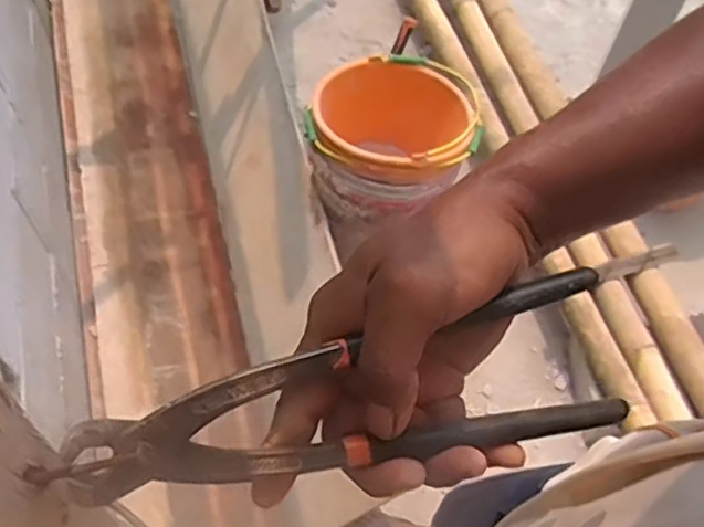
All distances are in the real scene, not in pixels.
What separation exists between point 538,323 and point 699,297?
0.400 metres

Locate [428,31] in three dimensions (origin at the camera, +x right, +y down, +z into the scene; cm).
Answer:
(22.4, -68.1, 207.3)

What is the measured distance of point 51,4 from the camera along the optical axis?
90.35 inches

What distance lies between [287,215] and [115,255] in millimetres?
456

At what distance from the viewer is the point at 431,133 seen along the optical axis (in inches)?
64.08

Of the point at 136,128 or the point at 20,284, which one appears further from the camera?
the point at 136,128

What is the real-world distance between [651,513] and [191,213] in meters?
1.663

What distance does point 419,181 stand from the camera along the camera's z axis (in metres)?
1.378

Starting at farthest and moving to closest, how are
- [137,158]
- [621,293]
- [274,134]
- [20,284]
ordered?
1. [137,158]
2. [274,134]
3. [621,293]
4. [20,284]

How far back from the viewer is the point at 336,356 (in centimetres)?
27.2

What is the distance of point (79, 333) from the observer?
156.9 centimetres

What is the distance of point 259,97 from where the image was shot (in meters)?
1.780

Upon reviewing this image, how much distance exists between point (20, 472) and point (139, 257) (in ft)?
5.000

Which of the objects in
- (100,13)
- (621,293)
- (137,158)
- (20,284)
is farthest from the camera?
(100,13)

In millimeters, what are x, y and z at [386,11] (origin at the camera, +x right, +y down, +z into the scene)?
(113, -832, 2336)

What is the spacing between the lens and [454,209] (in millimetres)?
282

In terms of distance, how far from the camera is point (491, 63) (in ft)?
6.447

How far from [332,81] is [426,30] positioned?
2.113 ft

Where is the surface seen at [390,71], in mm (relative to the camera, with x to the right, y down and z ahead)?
(82, -408, 1499)

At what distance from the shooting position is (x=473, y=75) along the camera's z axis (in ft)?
6.397

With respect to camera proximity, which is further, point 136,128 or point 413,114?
point 136,128

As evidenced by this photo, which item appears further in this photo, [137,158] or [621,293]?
[137,158]

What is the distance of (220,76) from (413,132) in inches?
26.34
